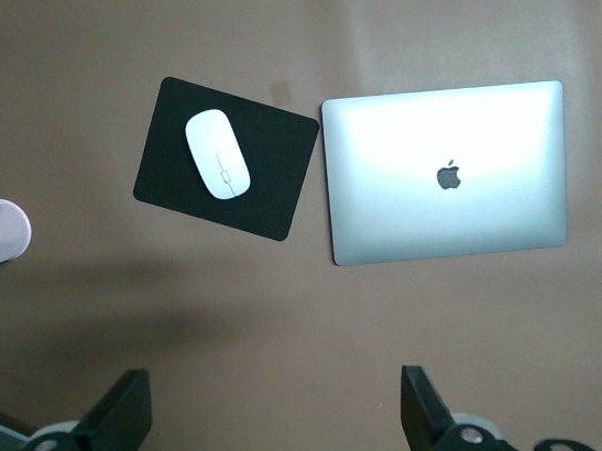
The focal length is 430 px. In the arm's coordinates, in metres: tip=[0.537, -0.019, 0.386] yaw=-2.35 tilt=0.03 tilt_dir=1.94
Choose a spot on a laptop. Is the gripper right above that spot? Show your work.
Laptop: pixel (441, 173)
Going straight down, the gripper lands at: (301, 229)
Gap right in the picture ≈ 0.179 m
Gap up in the picture ≈ 0.070 m
Picture right, in the arm's axes = (cos(yaw), sin(yaw)) = (cos(-2.35), sin(-2.35)) = (-0.703, -0.711)
Picture up, in the arm's axes = (-sin(yaw), cos(yaw)) = (0.711, -0.703)
Move = gap right · picture right + gap up · picture up = 0.179 · (-0.703, -0.711) + 0.070 · (0.711, -0.703) = (-0.076, -0.176) m
Goal = tip + move = (0.537, -0.019) + (-0.076, -0.176) = (0.461, -0.195) m
Distance to move = √((-0.076)² + (-0.176)²) = 0.192 m
Lined up (within 0.02 m)? 0.192 ≥ 0.02, so no
